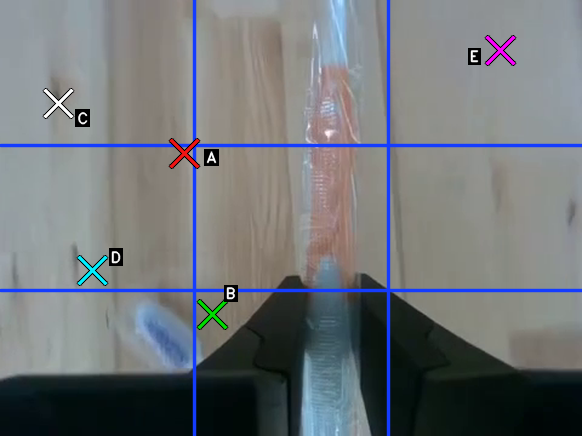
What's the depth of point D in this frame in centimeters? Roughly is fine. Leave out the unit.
17
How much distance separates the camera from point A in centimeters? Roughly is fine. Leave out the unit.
17
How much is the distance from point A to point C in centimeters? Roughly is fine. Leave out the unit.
6
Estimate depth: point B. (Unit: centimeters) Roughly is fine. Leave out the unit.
16
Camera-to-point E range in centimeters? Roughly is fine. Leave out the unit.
18
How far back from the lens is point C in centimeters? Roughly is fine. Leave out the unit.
18
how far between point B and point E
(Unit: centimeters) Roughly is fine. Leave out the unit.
17
